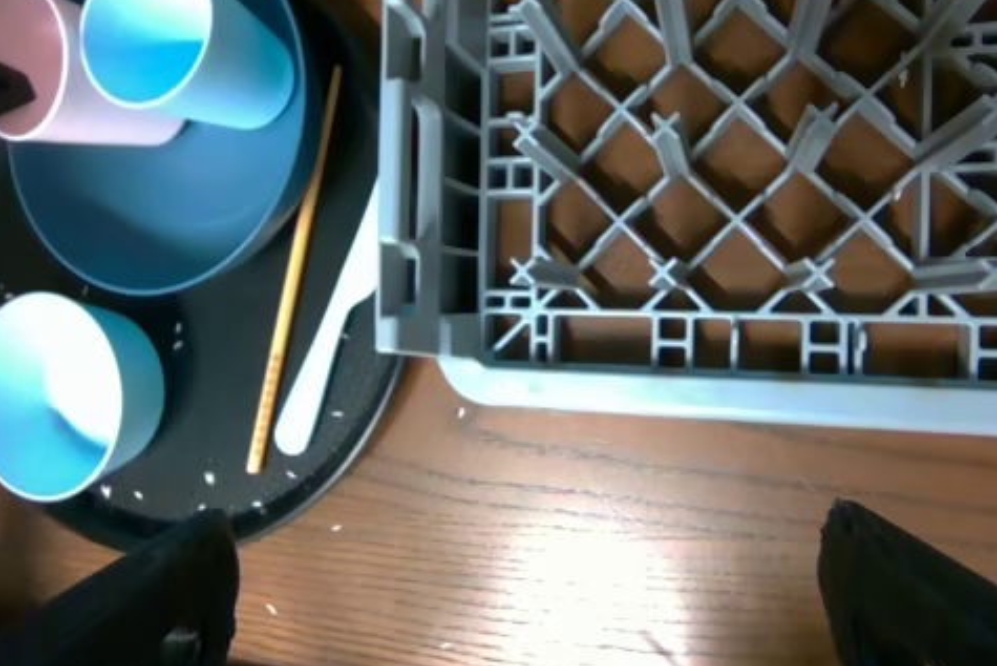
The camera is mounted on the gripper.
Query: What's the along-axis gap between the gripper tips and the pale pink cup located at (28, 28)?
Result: 0.30 m more.
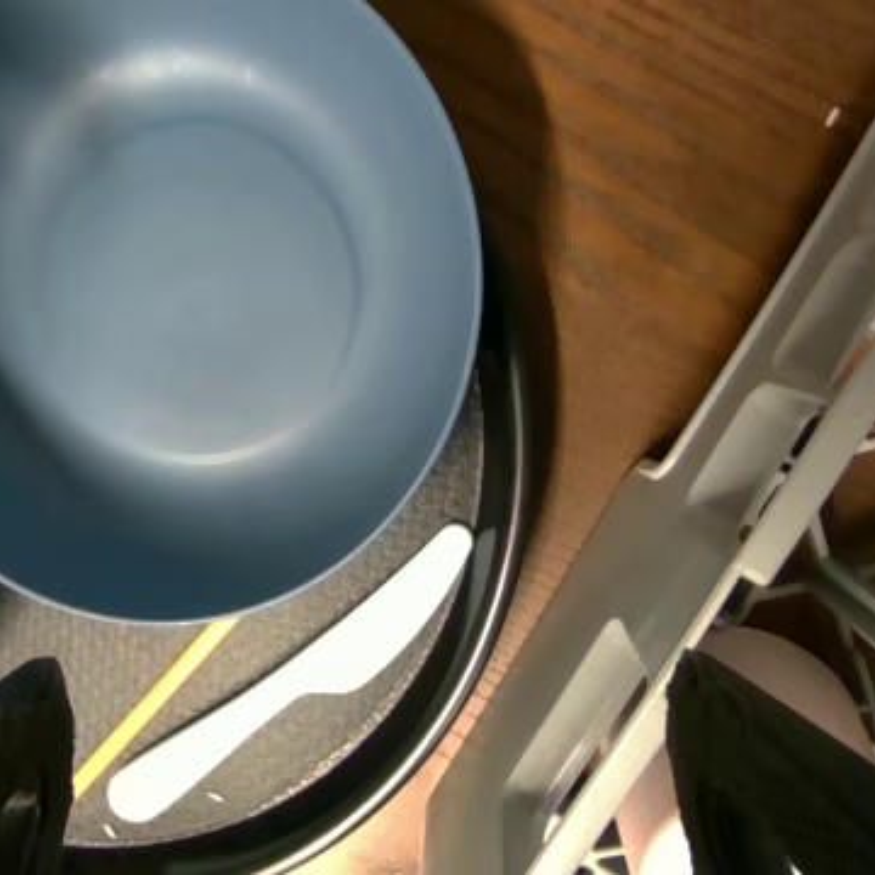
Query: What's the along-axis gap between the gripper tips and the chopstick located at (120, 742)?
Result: 0.15 m more.
